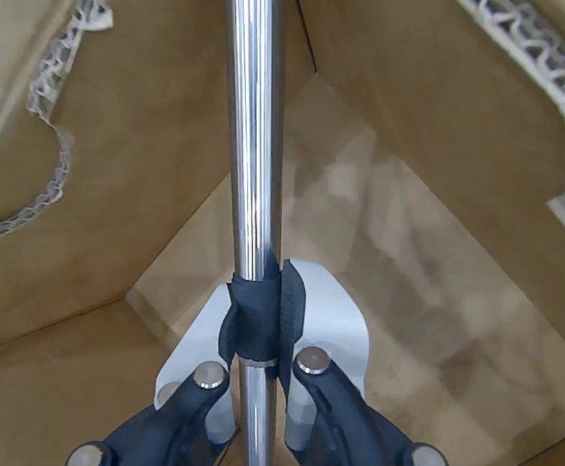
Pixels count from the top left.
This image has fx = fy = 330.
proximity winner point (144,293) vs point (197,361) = Point (197,361).
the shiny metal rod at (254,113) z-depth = 9.2 centimeters.
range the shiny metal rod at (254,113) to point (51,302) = 16.3 centimeters.
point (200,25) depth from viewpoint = 12.2 centimeters.
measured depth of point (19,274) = 14.1 centimeters.
